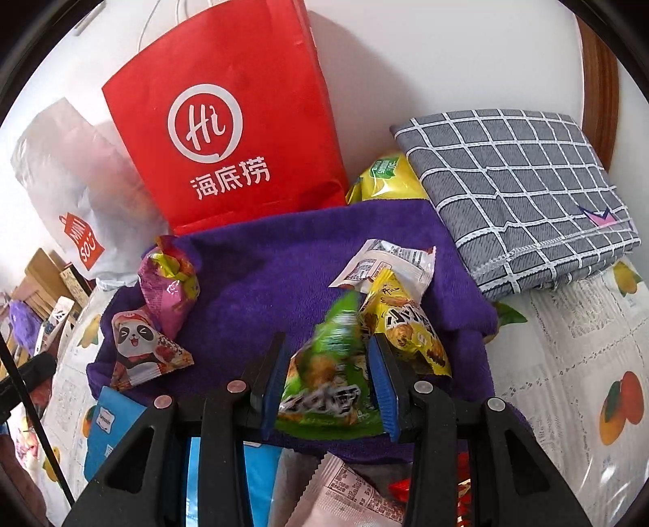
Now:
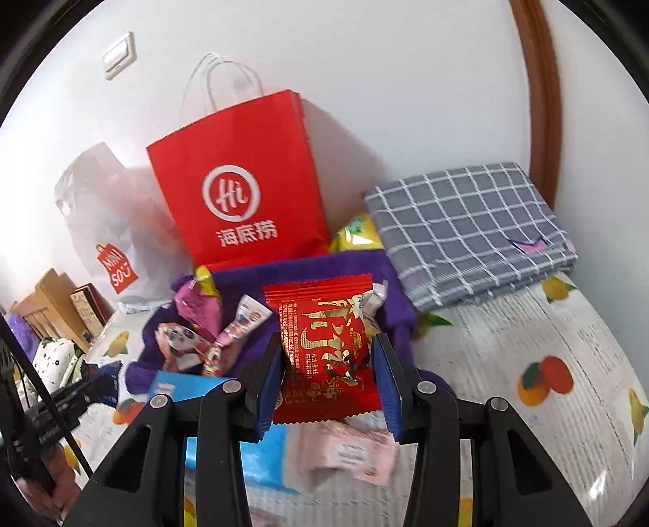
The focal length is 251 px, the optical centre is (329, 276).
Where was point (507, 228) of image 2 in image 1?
[573, 191]
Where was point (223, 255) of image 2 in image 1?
[200, 212]
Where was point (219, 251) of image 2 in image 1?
[195, 206]
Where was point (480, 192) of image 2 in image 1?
[540, 142]
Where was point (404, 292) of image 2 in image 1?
[466, 268]
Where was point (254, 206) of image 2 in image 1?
[236, 138]
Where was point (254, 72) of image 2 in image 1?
out of view
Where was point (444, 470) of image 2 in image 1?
on the gripper
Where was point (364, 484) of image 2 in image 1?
out of view
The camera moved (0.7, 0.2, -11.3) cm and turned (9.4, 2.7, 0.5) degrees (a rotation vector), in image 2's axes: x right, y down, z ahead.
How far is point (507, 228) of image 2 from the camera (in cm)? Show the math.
Match in image 1: (573, 191)
Lens distortion: too large to triangulate
Estimated depth ≈ 32.4 cm
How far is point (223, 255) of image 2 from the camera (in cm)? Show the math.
Match in image 1: (200, 212)
Lens distortion: too large to triangulate
Estimated depth ≈ 37.4 cm
